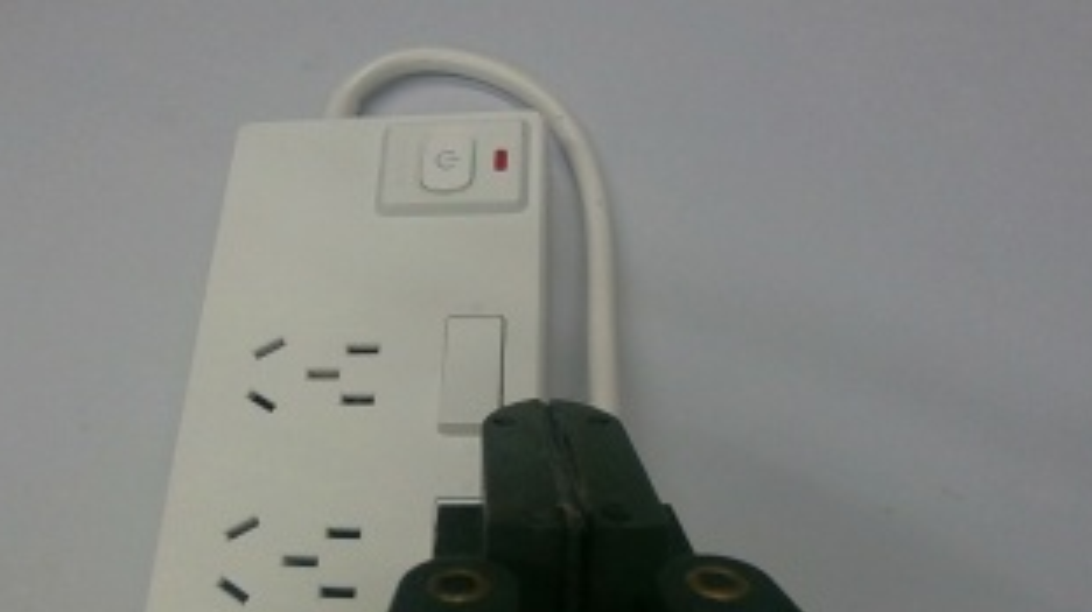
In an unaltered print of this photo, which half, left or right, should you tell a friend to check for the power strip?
left
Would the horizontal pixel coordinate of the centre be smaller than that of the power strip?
no
